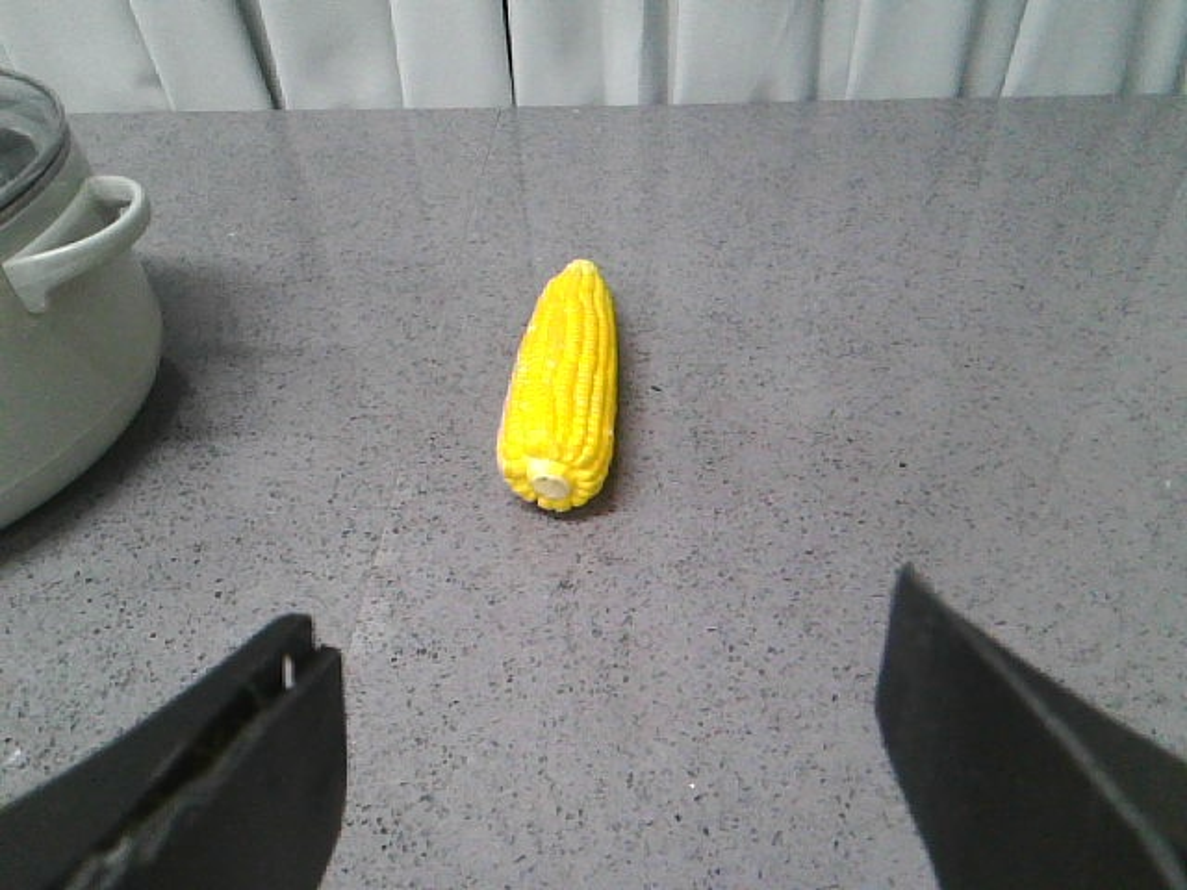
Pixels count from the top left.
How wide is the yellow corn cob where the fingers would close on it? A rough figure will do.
2 inches.
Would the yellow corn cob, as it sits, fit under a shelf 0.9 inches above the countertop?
No.
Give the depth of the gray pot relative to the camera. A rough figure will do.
16 inches.
